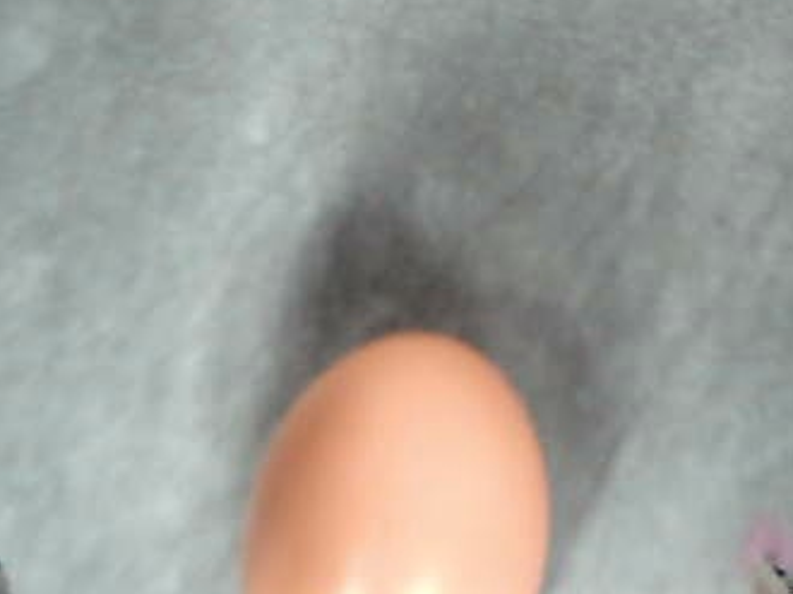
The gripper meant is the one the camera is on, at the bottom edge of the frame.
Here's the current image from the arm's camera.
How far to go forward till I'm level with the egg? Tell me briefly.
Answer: 1.2 cm ahead.
